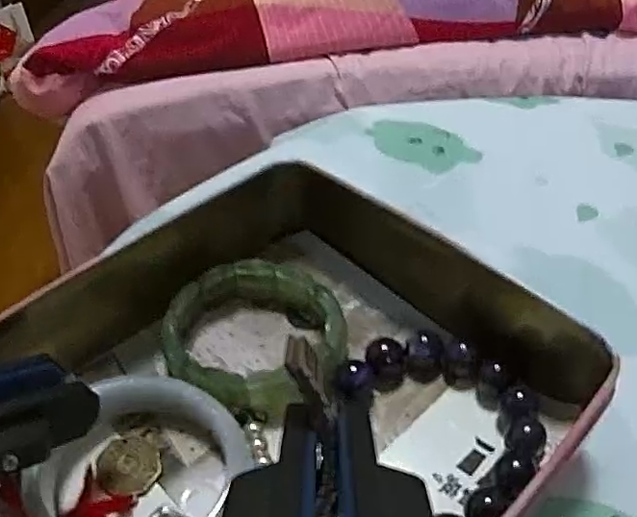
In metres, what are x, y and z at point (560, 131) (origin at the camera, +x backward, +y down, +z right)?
(-0.309, -0.073, 0.137)

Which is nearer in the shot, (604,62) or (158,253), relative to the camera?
(158,253)

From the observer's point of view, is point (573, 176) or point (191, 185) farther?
point (191, 185)

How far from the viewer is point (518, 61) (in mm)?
763

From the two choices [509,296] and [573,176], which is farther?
[573,176]

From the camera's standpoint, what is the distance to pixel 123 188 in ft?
2.658

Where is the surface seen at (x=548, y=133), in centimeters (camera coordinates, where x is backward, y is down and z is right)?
(-30.7, -7.1, 12.9)

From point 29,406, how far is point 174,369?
5.7 cm

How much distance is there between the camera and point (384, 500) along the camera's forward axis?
0.089 meters

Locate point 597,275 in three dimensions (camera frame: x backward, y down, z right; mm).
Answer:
(-230, 7, 118)

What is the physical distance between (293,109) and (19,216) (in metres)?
1.041

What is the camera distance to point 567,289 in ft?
0.744

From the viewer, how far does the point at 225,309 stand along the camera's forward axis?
229 millimetres

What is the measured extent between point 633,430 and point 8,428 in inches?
7.74

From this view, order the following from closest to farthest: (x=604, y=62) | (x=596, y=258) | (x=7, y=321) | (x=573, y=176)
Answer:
(x=7, y=321) < (x=596, y=258) < (x=573, y=176) < (x=604, y=62)

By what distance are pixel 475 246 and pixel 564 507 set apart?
0.122m

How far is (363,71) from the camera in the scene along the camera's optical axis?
0.760m

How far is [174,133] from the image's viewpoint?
0.776 metres

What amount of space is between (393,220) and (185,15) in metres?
0.702

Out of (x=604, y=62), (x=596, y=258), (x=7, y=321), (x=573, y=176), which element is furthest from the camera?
(x=604, y=62)

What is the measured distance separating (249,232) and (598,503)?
163 mm

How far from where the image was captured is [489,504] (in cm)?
14.9

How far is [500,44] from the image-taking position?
777 millimetres
